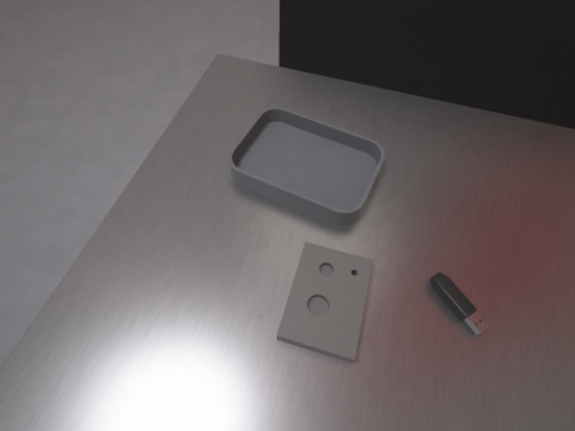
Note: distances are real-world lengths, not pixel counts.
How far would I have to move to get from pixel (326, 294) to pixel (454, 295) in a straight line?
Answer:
0.088 metres.
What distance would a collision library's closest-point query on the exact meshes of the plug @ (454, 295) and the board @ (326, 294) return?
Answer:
0.043 metres.
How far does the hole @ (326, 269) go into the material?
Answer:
0.004 metres.
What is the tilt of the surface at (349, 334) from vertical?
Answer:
90°.
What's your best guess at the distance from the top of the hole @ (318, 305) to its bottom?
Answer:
0.005 metres.
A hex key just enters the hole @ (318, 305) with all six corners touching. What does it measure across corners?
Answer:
0.015 metres.
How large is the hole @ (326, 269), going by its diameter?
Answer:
0.010 metres.
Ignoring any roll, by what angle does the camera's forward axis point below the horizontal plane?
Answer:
58°.
